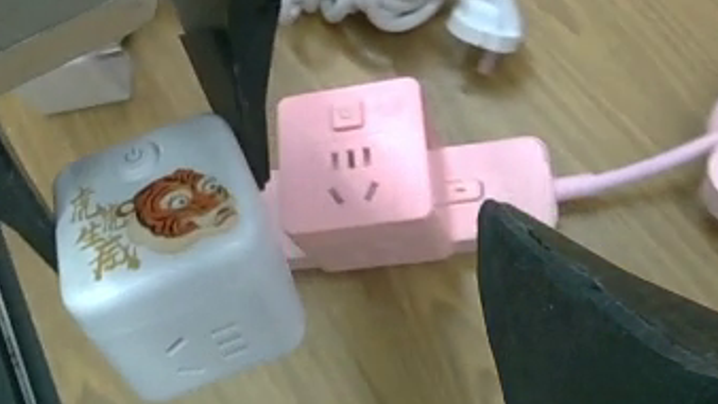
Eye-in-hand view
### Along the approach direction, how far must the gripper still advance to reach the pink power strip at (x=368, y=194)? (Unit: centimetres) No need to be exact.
10 cm.

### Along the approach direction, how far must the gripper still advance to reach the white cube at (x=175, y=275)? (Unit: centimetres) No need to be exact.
3 cm.

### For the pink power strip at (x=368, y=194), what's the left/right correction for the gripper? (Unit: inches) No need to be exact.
Probably 2 in to the right.

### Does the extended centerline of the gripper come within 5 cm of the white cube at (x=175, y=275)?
No

